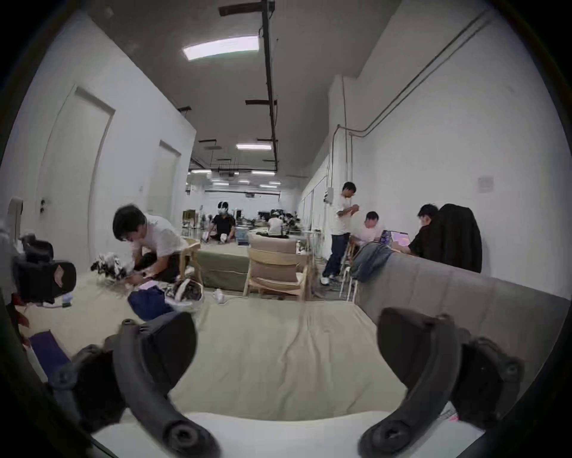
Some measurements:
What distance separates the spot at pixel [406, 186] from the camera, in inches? 81.7 in
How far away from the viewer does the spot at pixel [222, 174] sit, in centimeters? 791.5 cm
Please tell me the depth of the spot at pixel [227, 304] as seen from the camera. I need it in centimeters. 82.9 cm
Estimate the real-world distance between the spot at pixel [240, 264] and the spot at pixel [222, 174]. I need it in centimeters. 725.0 cm
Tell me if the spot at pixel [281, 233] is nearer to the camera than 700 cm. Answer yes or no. yes
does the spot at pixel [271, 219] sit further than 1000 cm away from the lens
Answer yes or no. no
